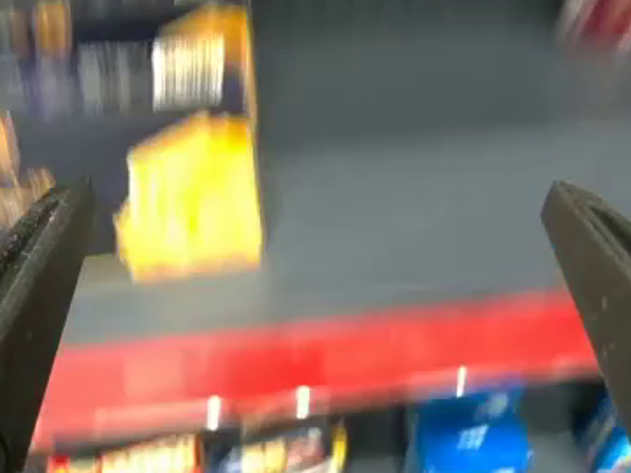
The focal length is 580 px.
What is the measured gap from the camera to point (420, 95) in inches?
15.59

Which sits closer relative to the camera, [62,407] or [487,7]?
[62,407]

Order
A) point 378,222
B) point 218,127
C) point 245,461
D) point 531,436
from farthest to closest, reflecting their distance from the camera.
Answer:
1. point 531,436
2. point 245,461
3. point 378,222
4. point 218,127

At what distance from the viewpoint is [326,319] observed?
28.1cm

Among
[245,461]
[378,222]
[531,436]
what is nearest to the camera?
[378,222]

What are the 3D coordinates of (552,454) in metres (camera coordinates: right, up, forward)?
(0.254, -0.235, 0.639)

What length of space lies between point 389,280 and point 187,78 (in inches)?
5.46

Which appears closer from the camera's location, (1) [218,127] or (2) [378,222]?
(1) [218,127]

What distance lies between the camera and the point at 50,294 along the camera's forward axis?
0.313 feet

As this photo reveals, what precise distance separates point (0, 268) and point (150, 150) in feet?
0.56

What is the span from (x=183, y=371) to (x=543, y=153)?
24.9 cm

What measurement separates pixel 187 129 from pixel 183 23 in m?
0.11

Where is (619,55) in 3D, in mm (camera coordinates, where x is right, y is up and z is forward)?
(224, 134, 438)

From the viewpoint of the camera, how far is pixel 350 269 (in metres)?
0.30

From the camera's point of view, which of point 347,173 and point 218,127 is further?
point 347,173

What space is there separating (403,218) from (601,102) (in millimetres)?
181

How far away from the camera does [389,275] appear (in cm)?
29.6

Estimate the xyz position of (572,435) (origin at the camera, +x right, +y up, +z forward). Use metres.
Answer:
(0.280, -0.218, 0.652)

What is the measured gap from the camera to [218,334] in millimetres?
274

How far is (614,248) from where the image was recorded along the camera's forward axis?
10.6 cm

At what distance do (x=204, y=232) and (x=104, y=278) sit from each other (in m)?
0.06

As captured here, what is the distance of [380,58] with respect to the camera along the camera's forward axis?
0.42 meters

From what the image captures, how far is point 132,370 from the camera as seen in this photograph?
0.27 metres
